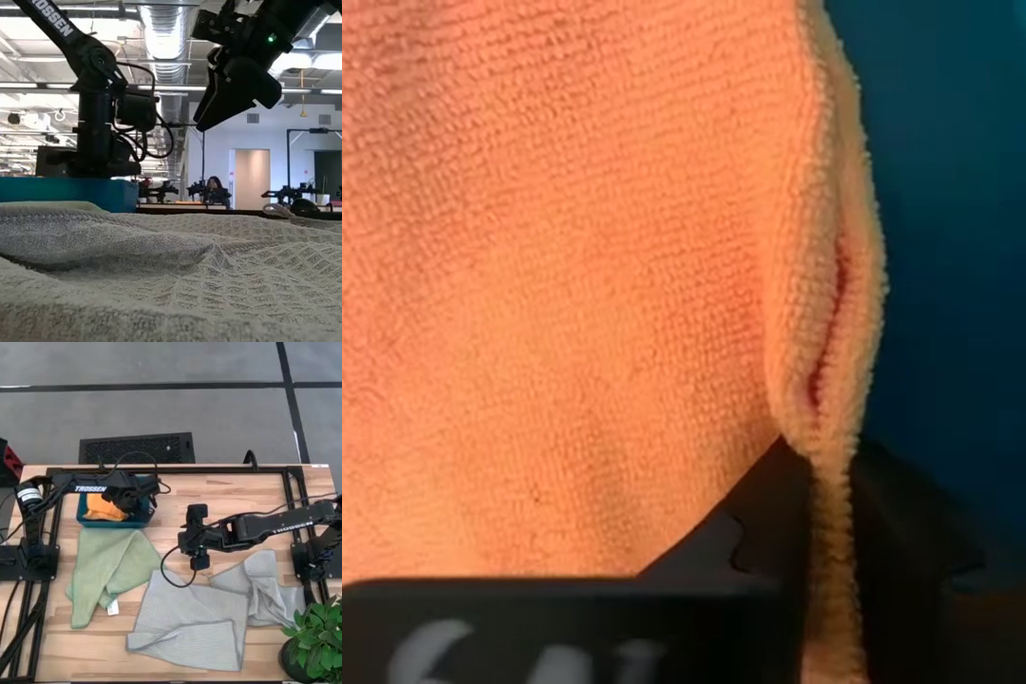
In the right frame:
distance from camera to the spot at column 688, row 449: 11 centimetres
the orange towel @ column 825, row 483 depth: 9 centimetres
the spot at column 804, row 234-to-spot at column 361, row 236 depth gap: 2 centimetres
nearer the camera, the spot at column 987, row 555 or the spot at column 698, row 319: the spot at column 987, row 555
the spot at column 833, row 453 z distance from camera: 9 centimetres
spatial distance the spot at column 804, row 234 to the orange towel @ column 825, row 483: 4 centimetres
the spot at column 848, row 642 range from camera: 9 centimetres
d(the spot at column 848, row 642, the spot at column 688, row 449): 4 centimetres
